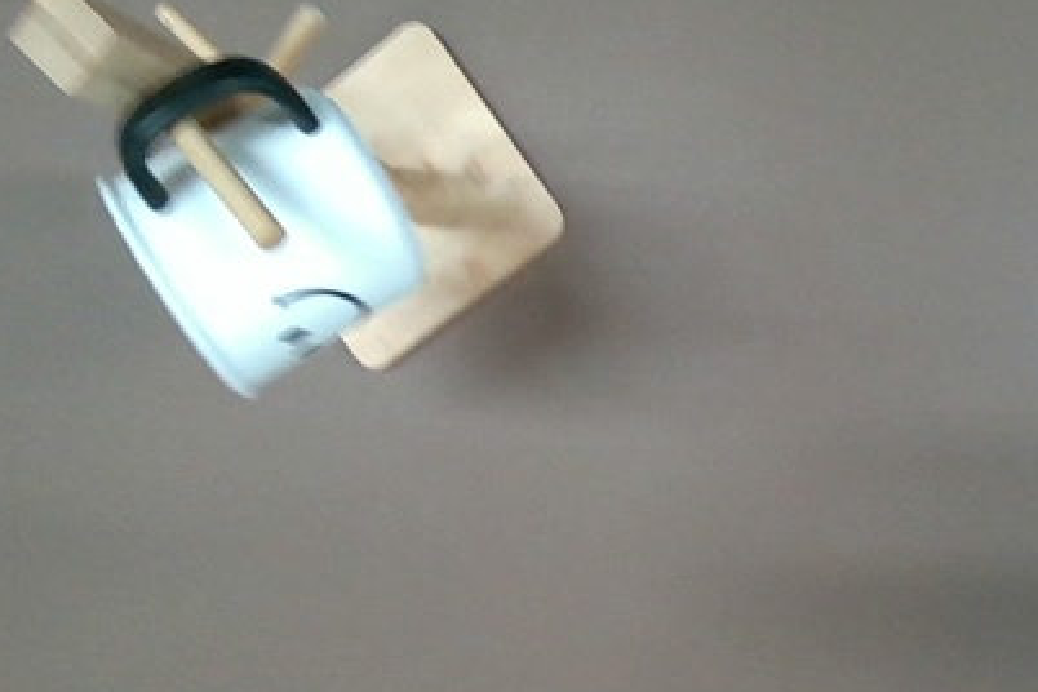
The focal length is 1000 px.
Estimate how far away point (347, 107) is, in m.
0.625
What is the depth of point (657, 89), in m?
0.618
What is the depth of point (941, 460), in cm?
62.0
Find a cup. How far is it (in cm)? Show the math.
Location: (256, 305)
Edge pixels: (171, 87), (339, 332)
Apparent size = sqrt((339 - 171)^2 + (332 - 87)^2) = 297 px
Actual size ≈ 9.9 cm
Distance from the camera = focal length * actual size / apparent size = 1000 * 9.9 / 297 = 33.3 cm
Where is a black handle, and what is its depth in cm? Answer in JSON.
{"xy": [187, 94], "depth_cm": 31.9}
